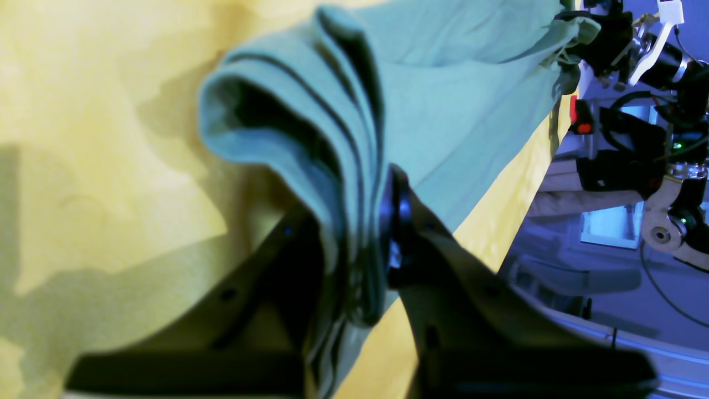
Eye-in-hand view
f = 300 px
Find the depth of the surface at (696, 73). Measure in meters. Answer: Approx. 0.393 m
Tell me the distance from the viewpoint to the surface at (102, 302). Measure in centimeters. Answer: Approx. 9.0 cm
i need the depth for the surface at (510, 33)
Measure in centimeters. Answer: Approx. 27.8 cm
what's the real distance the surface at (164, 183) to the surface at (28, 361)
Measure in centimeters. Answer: Approx. 5.9 cm
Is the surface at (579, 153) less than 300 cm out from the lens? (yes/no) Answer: Yes
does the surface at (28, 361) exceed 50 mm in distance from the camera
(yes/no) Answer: Yes
